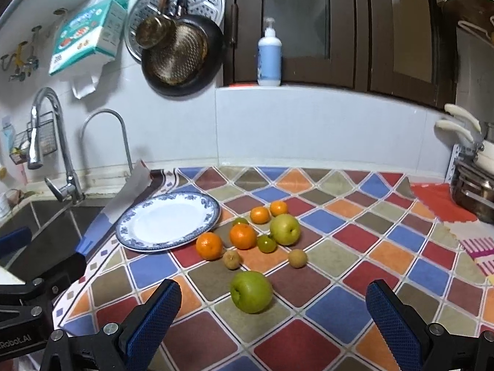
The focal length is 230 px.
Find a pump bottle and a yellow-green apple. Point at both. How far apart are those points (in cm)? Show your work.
Pump bottle: at (269, 55), depth ≈ 44.7 cm
Yellow-green apple: at (285, 229), depth ≈ 33.9 cm
Gap in the image plane ≈ 40.5 cm
Depth gap = 44.7 − 33.9 = 10.8 cm
Distance = √(gap in the image plane² + depth gap²) = √(40.5² + 10.8²) = 41.9 cm
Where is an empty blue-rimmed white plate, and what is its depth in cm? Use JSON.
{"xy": [132, 234], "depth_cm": 35.9}
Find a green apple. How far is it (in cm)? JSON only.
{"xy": [251, 291], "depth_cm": 23.0}
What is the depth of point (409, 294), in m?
0.263
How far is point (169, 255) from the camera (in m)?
0.328
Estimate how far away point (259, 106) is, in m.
0.512
